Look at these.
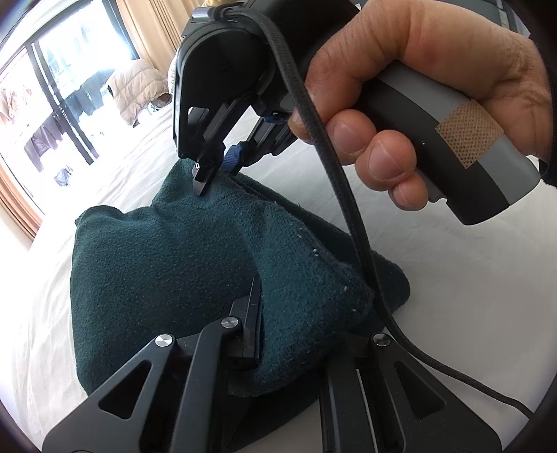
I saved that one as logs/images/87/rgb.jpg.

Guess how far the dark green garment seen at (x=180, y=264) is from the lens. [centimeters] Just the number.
14
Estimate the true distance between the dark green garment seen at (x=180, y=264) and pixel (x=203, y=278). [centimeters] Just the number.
2
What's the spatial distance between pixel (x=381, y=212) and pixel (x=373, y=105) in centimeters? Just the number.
14
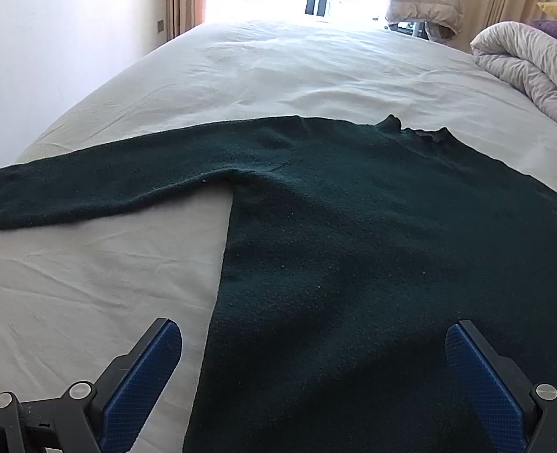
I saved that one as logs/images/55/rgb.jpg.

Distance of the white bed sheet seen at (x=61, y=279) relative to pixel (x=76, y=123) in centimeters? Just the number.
39
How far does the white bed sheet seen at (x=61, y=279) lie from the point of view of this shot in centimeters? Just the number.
28
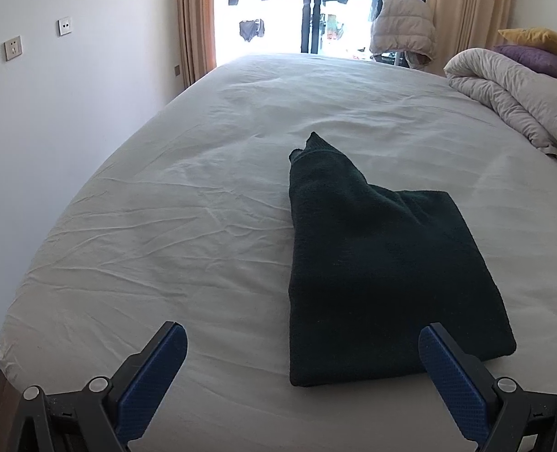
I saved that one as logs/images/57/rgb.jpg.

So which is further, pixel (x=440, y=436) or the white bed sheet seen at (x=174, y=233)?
white bed sheet seen at (x=174, y=233)
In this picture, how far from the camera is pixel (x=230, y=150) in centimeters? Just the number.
54
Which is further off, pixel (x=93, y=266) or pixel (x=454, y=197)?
pixel (x=454, y=197)
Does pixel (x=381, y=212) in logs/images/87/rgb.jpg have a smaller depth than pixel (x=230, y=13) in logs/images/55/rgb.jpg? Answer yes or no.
yes
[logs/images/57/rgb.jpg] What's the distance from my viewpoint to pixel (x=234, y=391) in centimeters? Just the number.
22
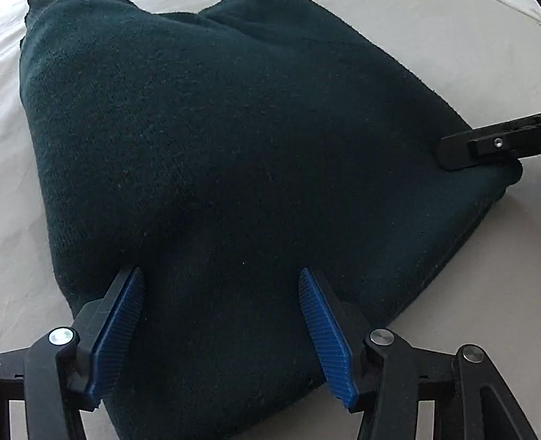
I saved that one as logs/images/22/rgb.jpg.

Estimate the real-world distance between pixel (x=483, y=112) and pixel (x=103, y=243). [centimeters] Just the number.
31
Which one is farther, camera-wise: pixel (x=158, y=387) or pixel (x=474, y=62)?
pixel (x=474, y=62)
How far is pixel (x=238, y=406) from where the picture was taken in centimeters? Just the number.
11
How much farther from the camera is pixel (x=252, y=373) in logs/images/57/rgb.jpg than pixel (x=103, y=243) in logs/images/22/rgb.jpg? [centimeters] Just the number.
12
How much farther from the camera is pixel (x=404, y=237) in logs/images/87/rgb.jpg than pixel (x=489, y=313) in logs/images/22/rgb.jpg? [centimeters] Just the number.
2
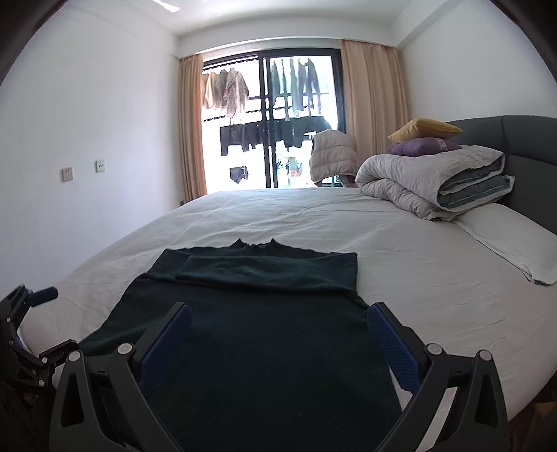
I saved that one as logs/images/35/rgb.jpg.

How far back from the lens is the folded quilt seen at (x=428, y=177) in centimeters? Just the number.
83
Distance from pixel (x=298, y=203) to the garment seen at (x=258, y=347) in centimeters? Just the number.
96
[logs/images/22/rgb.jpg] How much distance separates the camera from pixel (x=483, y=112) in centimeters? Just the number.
25
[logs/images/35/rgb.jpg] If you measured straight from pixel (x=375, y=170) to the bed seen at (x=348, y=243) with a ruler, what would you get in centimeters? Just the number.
107
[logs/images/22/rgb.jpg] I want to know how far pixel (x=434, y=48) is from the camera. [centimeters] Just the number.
32
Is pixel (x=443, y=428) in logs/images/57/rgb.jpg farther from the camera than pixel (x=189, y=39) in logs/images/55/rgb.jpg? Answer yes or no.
no
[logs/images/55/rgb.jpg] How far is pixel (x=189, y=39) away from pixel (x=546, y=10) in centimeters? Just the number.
170
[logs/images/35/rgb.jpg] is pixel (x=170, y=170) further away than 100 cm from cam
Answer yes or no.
yes
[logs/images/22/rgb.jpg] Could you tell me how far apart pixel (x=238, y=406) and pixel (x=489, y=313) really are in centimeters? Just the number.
13
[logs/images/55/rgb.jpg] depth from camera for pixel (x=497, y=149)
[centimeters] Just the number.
56
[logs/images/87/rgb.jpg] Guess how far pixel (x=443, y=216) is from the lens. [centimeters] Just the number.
16
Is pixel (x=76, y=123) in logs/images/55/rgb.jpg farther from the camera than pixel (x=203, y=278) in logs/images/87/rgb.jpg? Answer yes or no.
yes
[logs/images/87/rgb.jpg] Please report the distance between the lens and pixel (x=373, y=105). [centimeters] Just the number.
7
